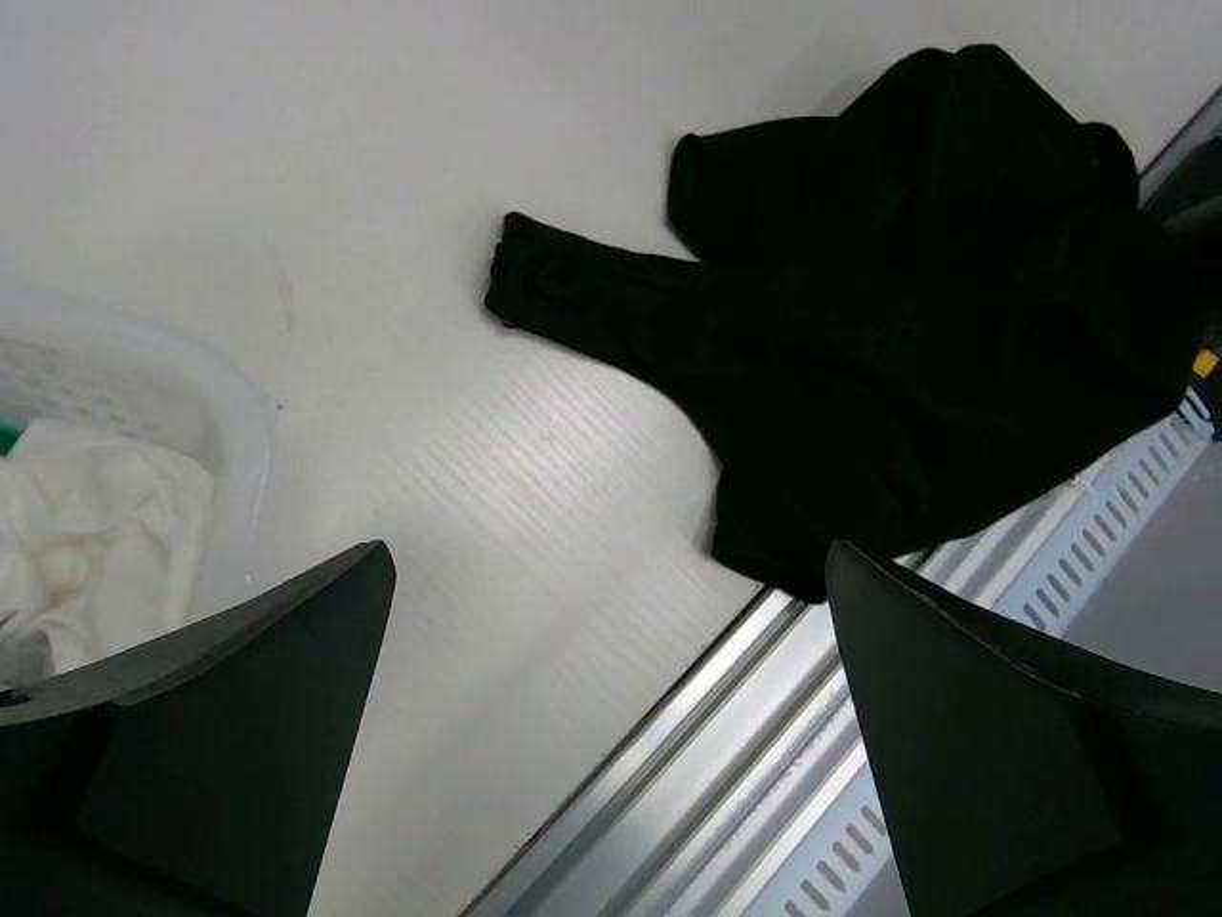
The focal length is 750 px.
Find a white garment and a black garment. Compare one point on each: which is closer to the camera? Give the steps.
White garment: pixel (104, 511), depth ≈ 22.8 cm
Black garment: pixel (936, 310), depth ≈ 31.7 cm
Comparison: 22.8 < 31.7
Closer to the camera: white garment
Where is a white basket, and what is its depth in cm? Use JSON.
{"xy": [79, 362], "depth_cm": 20.2}
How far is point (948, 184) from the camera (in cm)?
31.2
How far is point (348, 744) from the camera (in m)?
0.127
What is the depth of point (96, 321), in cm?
20.1
